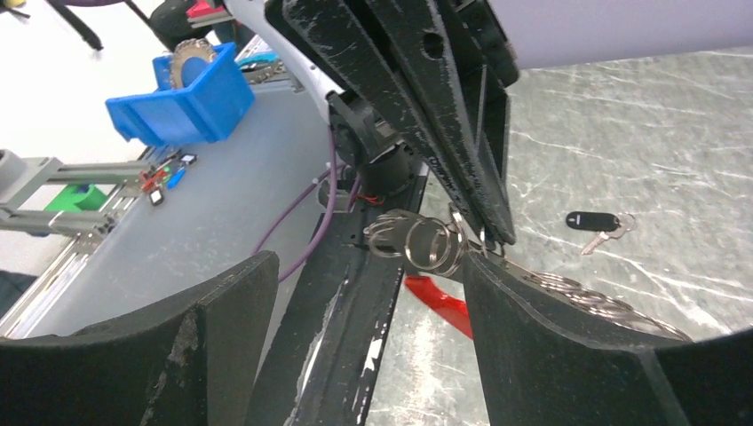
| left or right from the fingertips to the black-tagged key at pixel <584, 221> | right |
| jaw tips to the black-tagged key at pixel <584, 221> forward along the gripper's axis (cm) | 16.6 |
